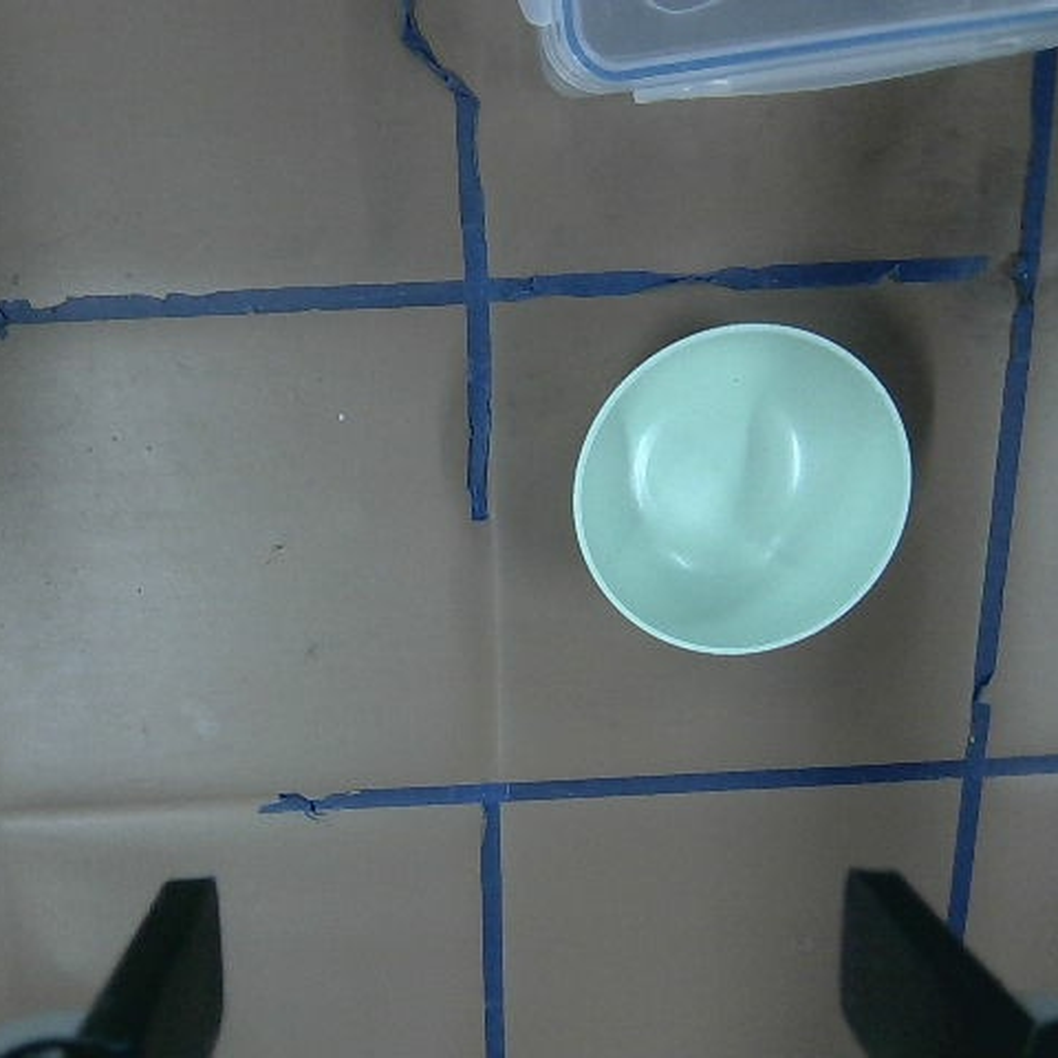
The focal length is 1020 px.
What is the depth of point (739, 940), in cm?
52.1
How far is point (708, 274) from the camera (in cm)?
43.6
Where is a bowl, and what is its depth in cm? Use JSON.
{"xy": [741, 486], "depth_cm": 45.8}
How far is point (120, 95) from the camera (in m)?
0.41
